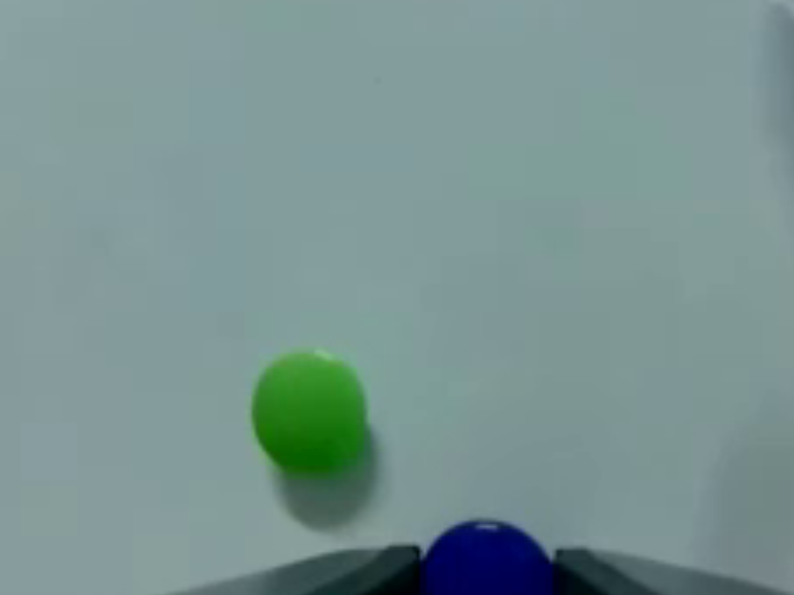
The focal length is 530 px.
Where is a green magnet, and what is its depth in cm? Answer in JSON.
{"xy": [309, 407], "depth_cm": 11.5}
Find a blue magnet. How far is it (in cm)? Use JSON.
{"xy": [487, 582], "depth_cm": 10.1}
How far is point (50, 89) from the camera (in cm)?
18.5
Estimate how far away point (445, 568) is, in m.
0.102
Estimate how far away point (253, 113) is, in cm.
15.0
